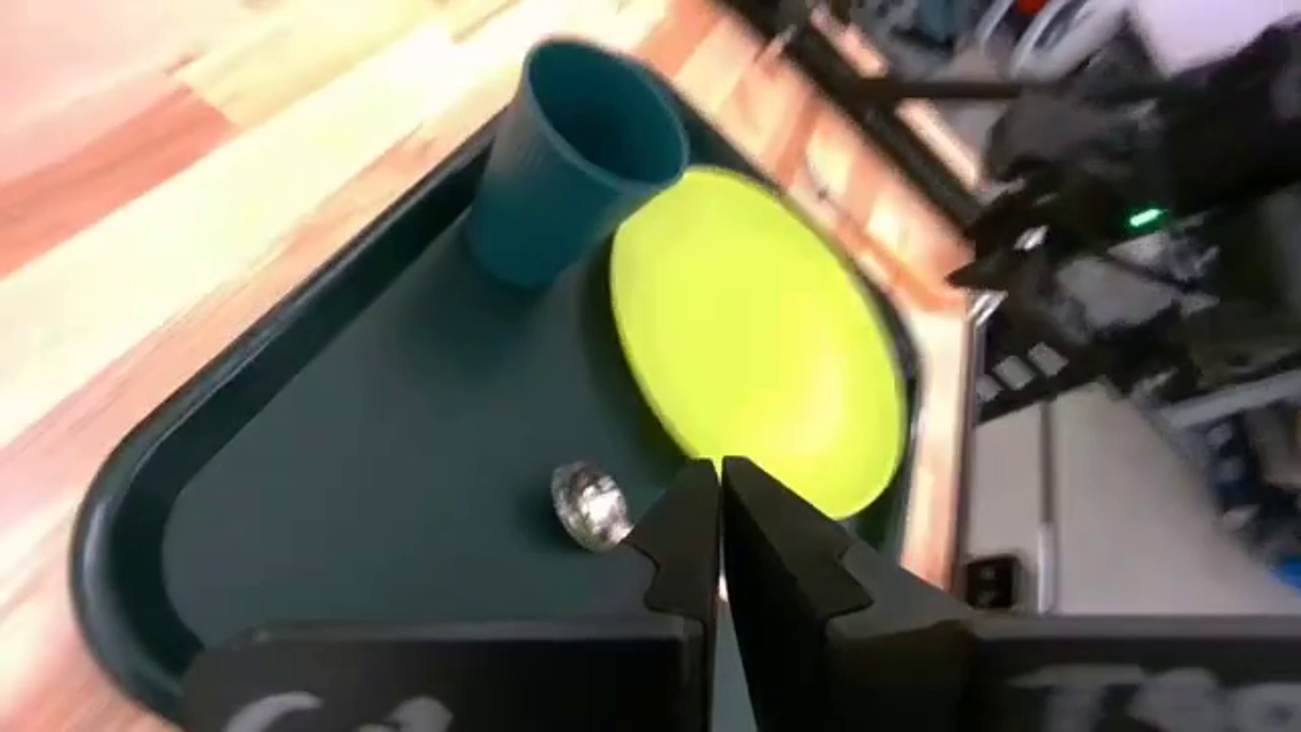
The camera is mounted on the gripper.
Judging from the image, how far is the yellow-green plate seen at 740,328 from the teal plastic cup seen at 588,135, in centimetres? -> 16.9
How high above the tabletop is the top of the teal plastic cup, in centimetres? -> 11.1
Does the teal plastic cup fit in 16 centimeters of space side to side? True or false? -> true
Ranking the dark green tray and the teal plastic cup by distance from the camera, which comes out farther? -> teal plastic cup
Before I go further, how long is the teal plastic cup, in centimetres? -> 11.9
